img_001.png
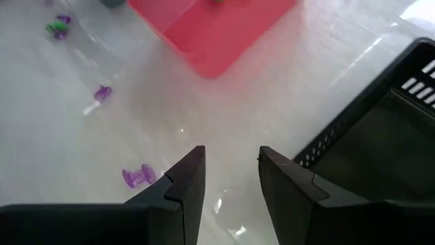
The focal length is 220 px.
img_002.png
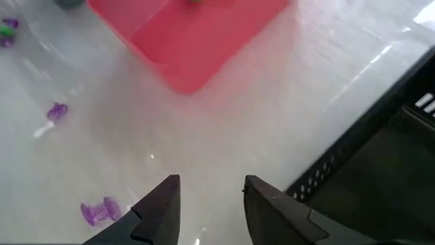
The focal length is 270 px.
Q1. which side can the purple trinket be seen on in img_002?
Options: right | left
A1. left

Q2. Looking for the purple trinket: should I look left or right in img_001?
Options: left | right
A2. left

